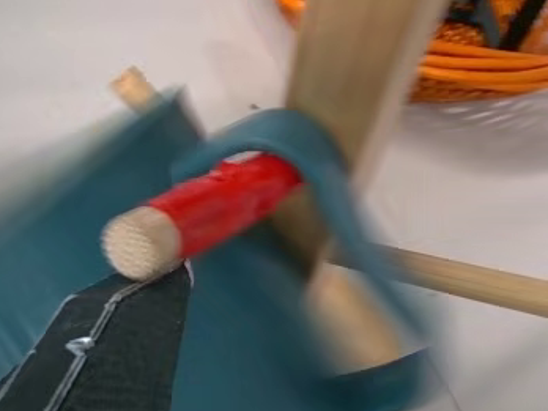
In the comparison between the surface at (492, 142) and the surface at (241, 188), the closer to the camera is the surface at (241, 188).
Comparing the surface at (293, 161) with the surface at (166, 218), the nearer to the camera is the surface at (166, 218).
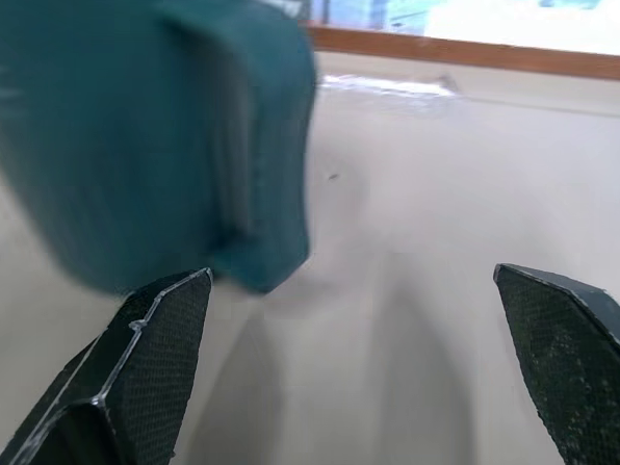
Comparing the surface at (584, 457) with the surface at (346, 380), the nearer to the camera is the surface at (584, 457).
